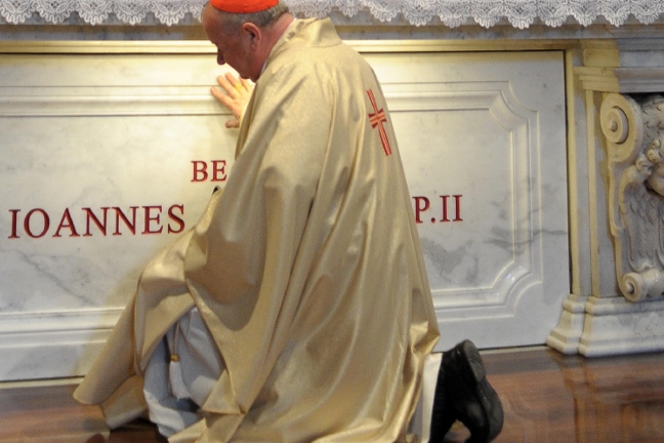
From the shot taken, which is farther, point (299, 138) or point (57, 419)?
point (57, 419)

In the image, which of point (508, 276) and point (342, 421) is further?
point (508, 276)

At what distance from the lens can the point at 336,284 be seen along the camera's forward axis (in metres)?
3.01

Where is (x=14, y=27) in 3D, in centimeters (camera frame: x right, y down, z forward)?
(-104, -63, 366)

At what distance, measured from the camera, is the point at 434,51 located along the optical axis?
4.26 meters

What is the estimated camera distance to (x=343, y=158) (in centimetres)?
302

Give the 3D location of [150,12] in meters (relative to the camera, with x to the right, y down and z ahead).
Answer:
(-0.59, -0.67, 3.62)

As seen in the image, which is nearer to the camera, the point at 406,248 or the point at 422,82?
the point at 406,248

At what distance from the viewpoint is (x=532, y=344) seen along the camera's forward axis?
14.5 ft

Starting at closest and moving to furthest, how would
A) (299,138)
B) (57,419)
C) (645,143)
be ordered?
(299,138), (57,419), (645,143)

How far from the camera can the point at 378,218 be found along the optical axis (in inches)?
119

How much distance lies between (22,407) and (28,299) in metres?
0.42

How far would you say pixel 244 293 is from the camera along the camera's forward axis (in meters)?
3.07

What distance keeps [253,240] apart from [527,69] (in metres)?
1.80

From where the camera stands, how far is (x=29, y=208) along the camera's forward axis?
3.89 meters

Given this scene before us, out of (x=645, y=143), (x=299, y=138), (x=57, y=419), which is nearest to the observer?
(x=299, y=138)

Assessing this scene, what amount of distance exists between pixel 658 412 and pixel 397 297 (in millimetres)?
1083

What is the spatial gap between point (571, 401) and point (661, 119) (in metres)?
1.16

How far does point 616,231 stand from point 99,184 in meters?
1.94

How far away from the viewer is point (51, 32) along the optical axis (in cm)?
367

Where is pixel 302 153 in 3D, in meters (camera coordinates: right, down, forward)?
(-0.08, -0.18, 2.97)

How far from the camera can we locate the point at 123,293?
3.99m

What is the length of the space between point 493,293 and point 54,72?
1.82 meters
